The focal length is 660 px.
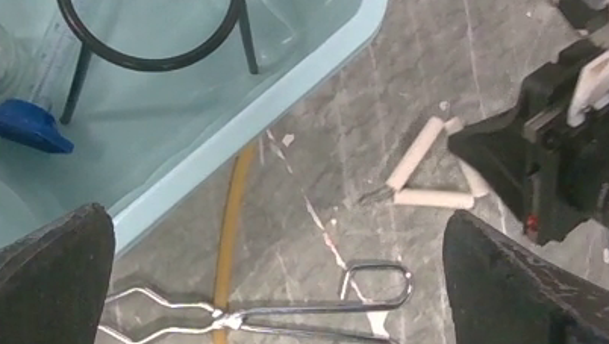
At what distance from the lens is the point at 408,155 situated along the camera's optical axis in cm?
43.8

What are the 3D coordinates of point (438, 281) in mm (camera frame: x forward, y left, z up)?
(436, -89, -72)

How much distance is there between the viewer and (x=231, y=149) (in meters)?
0.267

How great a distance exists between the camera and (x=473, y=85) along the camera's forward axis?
1.489 feet

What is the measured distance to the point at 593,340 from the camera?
7.7 cm

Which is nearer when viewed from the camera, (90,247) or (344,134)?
(90,247)

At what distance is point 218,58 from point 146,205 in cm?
17.8

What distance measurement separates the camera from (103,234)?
0.467ft

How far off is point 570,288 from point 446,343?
0.353 m

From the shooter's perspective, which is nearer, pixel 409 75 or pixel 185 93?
pixel 185 93

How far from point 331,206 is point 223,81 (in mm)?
106

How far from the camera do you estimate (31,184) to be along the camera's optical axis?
37.4 centimetres

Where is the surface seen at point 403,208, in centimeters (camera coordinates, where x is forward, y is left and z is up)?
(43.5, -6.6, -2.4)

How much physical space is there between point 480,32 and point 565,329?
1.329 feet

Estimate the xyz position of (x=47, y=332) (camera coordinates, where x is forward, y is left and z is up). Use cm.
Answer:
(11.2, 4.4, -2.7)

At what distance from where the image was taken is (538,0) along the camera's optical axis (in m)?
0.471

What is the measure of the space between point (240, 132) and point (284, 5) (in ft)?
0.422

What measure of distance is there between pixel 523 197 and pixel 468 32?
15.0 cm

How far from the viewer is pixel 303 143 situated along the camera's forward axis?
1.390ft

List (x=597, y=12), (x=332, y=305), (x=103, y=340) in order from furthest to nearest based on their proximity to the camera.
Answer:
(x=332, y=305) → (x=103, y=340) → (x=597, y=12)

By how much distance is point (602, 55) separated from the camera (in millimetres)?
275

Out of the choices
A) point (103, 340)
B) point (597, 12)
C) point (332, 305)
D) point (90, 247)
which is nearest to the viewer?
point (90, 247)
